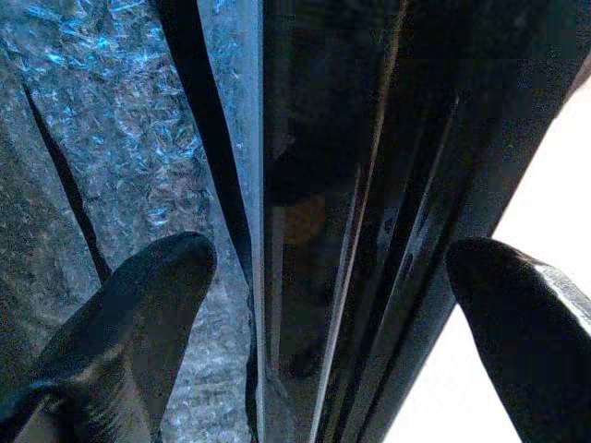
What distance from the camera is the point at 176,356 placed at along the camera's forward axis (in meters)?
0.079

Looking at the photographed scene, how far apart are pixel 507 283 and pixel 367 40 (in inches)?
2.24

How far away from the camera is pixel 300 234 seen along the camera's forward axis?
0.098 meters

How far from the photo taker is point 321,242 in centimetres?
10.0

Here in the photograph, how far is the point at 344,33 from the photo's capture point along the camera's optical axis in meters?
0.070

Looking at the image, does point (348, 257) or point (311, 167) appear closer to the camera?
point (311, 167)

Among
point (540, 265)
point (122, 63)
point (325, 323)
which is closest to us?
point (540, 265)

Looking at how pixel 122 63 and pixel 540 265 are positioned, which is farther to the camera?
pixel 122 63

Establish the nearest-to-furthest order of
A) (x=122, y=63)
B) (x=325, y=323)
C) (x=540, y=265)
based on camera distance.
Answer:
(x=540, y=265) → (x=122, y=63) → (x=325, y=323)

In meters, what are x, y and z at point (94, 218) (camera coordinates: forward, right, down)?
(0.127, -0.068, 0.000)

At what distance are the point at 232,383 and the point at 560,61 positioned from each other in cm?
19.0

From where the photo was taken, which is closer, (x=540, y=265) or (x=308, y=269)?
(x=540, y=265)

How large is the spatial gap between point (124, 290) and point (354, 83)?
60 millimetres

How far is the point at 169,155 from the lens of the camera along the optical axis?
113mm

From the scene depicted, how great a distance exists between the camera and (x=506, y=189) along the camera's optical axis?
0.322ft

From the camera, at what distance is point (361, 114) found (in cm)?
8.1

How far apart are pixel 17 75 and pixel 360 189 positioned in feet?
0.316

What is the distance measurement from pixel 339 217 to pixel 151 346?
53mm

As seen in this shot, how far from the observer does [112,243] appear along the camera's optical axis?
13.2 centimetres

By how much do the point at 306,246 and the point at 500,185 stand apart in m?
0.053

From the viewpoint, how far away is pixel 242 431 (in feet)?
0.756

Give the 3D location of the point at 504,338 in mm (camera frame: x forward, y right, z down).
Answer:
(76, 44, 25)

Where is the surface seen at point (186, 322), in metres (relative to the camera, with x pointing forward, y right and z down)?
(0.085, -0.025, 0.024)
